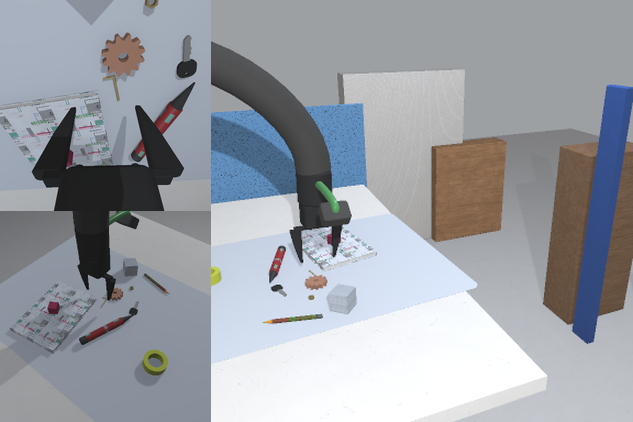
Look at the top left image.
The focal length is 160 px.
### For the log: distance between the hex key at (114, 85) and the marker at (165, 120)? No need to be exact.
I'd say 8 centimeters.

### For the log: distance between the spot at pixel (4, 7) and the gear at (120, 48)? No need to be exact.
I'd say 10 centimeters.

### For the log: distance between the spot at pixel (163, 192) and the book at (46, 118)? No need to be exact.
I'd say 32 centimeters.

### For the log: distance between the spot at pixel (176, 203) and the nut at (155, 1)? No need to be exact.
I'd say 46 centimeters.

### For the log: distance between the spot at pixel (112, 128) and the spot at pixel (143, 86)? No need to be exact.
I'd say 8 centimeters.

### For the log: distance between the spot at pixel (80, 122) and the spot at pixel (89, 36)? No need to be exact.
I'd say 11 centimeters.

